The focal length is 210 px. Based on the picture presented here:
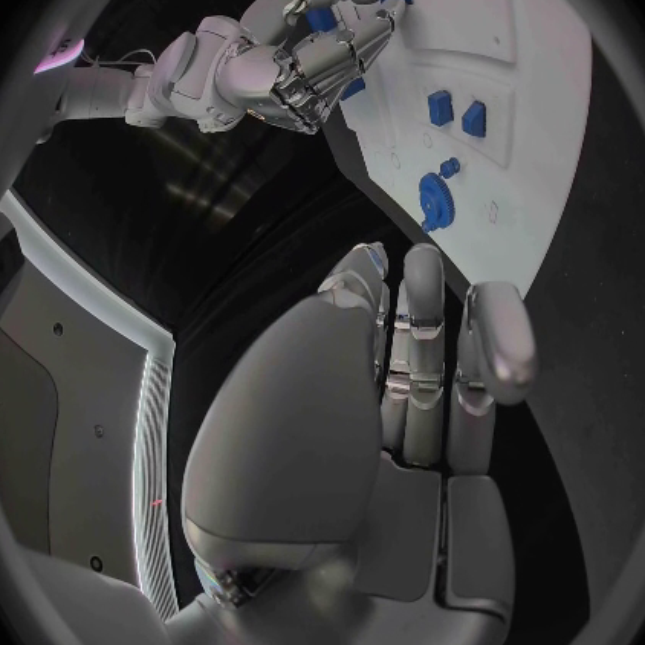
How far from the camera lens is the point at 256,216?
3.755 feet

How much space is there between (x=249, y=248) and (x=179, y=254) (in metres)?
0.44

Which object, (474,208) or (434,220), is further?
(434,220)

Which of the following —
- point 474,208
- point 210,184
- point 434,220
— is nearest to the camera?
point 474,208

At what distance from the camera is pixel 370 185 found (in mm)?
461

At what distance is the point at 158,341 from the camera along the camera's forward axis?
1.16 meters

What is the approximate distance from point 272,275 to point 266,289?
0.07 metres

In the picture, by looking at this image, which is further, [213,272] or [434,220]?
[213,272]

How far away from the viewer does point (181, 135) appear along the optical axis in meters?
0.66

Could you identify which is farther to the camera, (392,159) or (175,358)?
(175,358)

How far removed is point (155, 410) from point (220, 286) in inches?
32.38

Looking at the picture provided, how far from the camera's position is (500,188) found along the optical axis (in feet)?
0.40

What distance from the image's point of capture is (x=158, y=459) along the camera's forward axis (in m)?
1.02

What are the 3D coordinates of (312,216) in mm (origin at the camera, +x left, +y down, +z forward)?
(58, -475, 1102)

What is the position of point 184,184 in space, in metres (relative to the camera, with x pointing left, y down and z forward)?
(0.687, -0.552, 0.820)

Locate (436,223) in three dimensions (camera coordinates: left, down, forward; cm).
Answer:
(-14.2, -10.1, 22.7)

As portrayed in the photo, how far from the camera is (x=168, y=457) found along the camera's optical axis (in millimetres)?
1024

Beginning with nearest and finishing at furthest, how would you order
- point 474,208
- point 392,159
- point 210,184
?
point 474,208, point 392,159, point 210,184

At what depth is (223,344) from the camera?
1.07 meters

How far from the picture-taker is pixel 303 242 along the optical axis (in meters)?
1.06

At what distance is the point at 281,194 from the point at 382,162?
0.95 meters

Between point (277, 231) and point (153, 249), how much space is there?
0.73 meters

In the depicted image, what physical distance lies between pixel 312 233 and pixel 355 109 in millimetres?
808
